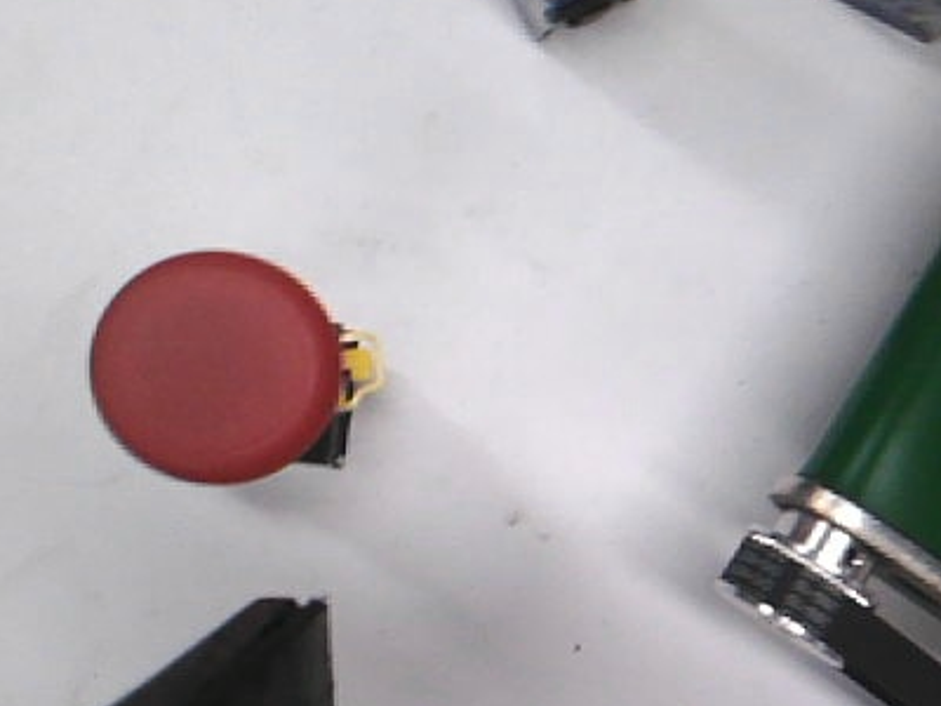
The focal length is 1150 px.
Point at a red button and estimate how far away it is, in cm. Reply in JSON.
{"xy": [212, 349], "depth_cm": 18.5}
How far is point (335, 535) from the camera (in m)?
0.259
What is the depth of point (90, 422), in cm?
25.1
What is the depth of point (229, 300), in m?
0.187
